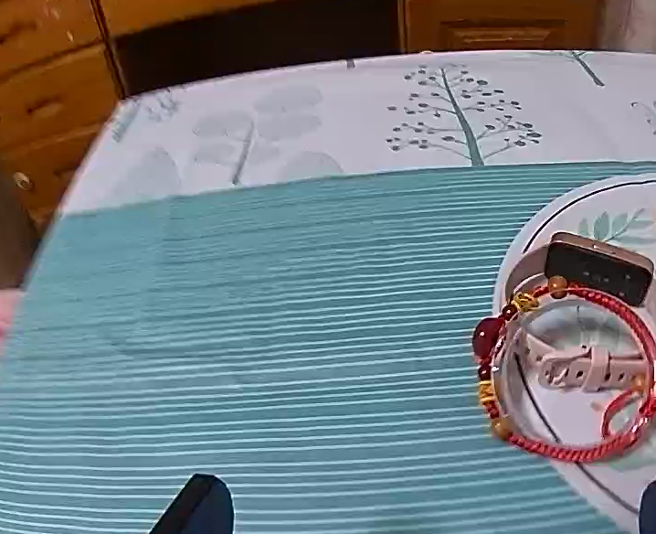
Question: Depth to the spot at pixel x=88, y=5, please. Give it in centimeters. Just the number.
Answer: 82.4

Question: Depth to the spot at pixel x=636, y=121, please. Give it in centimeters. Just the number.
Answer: 29.7

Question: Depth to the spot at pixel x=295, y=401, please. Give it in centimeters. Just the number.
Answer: 20.0

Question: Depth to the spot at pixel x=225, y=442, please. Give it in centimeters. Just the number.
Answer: 19.3

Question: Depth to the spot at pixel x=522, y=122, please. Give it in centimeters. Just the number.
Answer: 30.5

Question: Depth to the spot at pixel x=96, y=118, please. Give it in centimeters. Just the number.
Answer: 97.4

